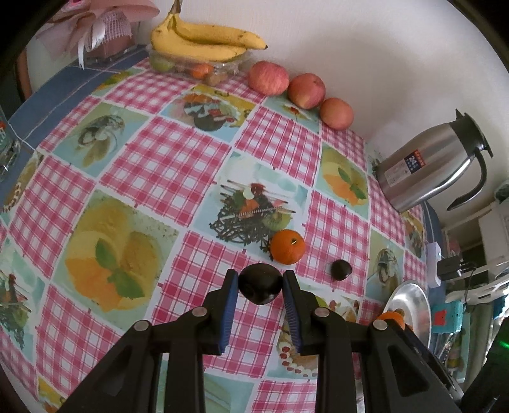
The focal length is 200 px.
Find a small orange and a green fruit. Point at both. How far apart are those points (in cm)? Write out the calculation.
Small orange: at (287, 243), depth ≈ 19.0 cm
Green fruit: at (276, 221), depth ≈ 22.7 cm
Offset in the image plane ≈ 2.3 cm
Depth offset = 22.7 - 19.0 = 3.7 cm
Total distance = √(offset in the image plane² + depth offset²) = √(2.3² + 3.7²) = 4.4 cm
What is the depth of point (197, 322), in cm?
6.8
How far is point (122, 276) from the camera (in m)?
0.147
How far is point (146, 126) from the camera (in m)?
0.206
